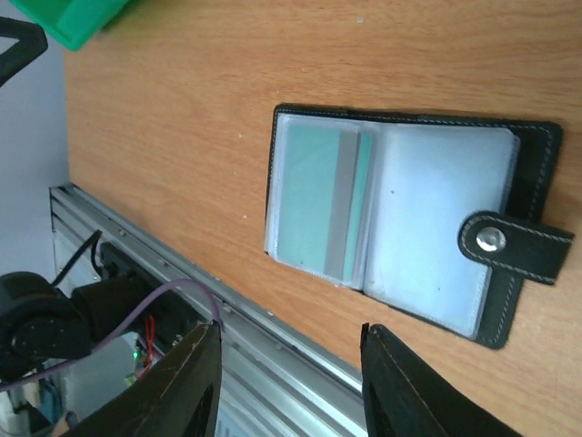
Input: Could you estimate how far the point at column 360, row 239 is from the camera in centimeters? Number only.
Output: 19.8
Input: What distance is the point at column 296, row 410 from the camera at in centimeters? Number only.
Output: 26.7
Input: I'd like the distance from the camera to the point at column 488, row 26. Use centimeters. Number only.
Output: 15.1
Input: What distance separates the point at column 290, row 384 from the point at column 426, row 208 in centimeters? Number only.
Output: 17.4
Input: Find the depth of the point at column 135, row 293. Use centimeters. Number only.
Output: 37.2
Input: The point at column 290, row 384 — depth in centimeters? Number only.
Output: 26.7
